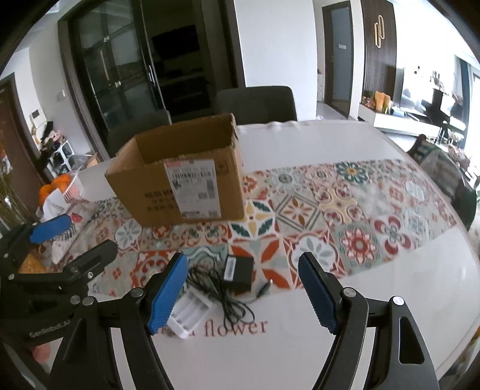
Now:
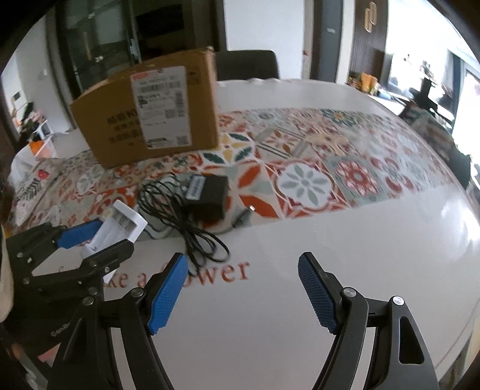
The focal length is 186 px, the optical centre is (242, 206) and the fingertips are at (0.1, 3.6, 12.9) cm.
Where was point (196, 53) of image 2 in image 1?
[223, 149]
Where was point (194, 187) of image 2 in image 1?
[229, 269]
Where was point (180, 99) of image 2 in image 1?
[211, 185]
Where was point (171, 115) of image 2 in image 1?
[203, 196]
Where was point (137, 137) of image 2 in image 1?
[172, 209]
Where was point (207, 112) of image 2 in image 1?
[234, 194]
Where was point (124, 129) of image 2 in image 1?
[161, 202]
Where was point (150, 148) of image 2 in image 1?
[184, 218]
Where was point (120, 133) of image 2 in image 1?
[157, 205]
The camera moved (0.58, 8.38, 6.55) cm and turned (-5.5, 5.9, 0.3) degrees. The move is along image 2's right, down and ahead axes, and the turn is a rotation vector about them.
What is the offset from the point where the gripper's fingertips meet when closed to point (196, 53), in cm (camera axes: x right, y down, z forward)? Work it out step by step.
In image 1: (223, 149)
Lens distortion: too large to triangulate
Estimated depth ≈ 16.0 cm
Right of the camera ≈ -5.6 cm
Down from the camera ≈ -18.3 cm
From the fingertips = (right, down, depth) - fingertips = (-5.6, -18.3, 16.0) - (0.1, 3.6, 12.9) = (-5.7, -21.9, 3.1) cm
Would the fingertips close on that exact spot? no
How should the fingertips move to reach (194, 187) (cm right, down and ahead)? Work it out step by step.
In image 1: (229, 269)
Lens distortion: too large to triangulate
Estimated depth ≈ 18.9 cm
Right of the camera ≈ -5.1 cm
Down from the camera ≈ -2.0 cm
From the fingertips = (right, down, depth) - fingertips = (-5.1, -2.0, 18.9) - (0.1, 3.6, 12.9) = (-5.2, -5.6, 6.0) cm
Would the fingertips close on that exact spot? no
